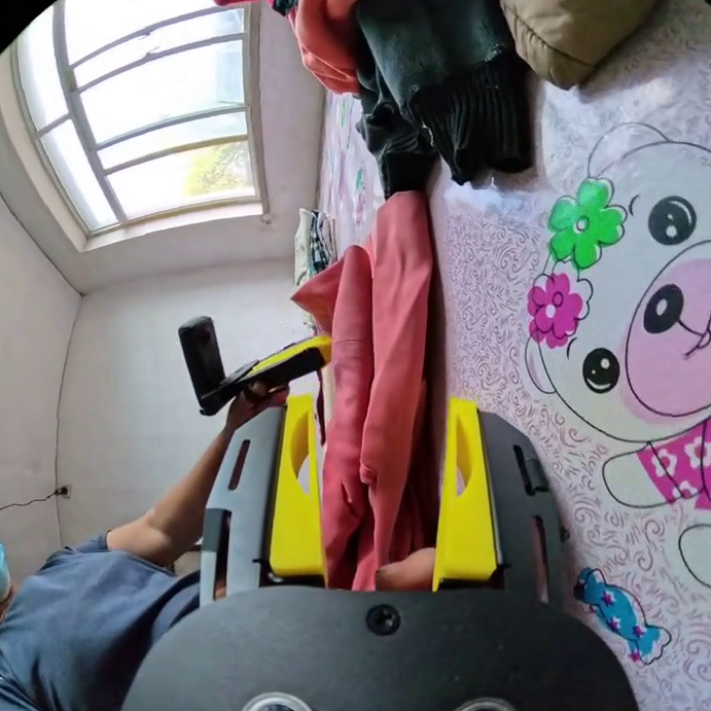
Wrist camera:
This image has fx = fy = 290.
[request] Determine whether pixel 529,384 is positioned at a distance of less than 7 cm from the camera.
[reply] no
[request] which one closer to camera, pixel 227,295 or pixel 526,242?
[reply] Pixel 526,242 is the nearer one.
[request] Checking: how far is pixel 470,145 from my camera right now? No need to be exact.
[reply] The depth is 13 cm.
[request] how far away is pixel 595,568 from the camera in this shot
No need to be exact.
[reply] Approximately 7 cm.
[request] is pixel 323,298 more distant from the lens than pixel 513,182
[reply] yes
